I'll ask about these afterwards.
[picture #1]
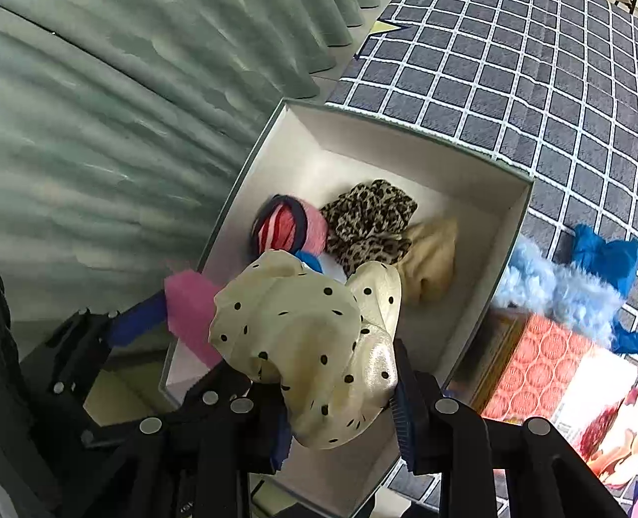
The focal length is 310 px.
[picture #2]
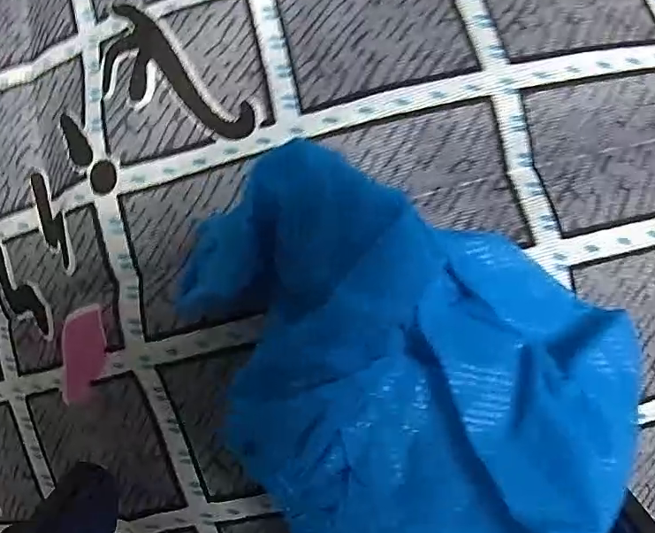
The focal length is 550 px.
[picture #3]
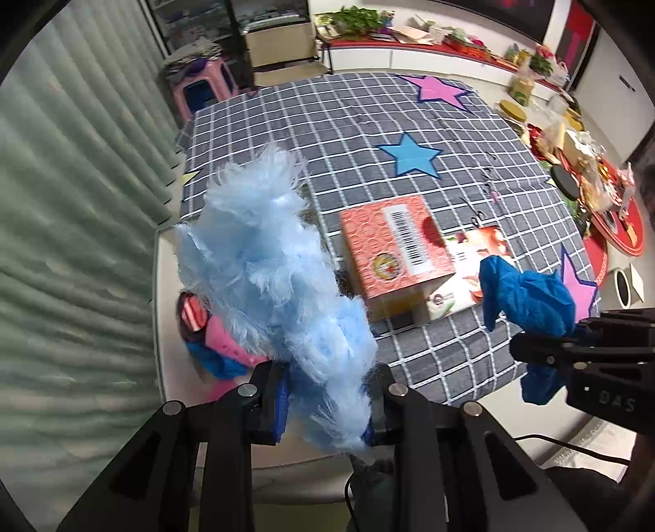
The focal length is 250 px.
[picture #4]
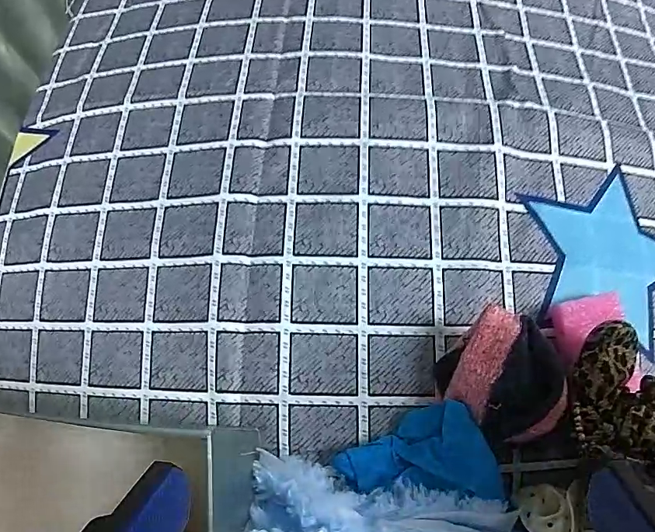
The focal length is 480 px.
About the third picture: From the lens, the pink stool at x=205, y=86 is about 97 centimeters away.
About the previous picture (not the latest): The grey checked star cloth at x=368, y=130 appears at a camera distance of 42 centimeters.
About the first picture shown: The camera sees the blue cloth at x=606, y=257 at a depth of 17 centimeters.
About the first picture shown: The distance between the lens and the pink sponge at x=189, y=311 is 16 centimeters.
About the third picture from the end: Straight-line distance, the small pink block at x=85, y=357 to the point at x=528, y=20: 10 centimeters.
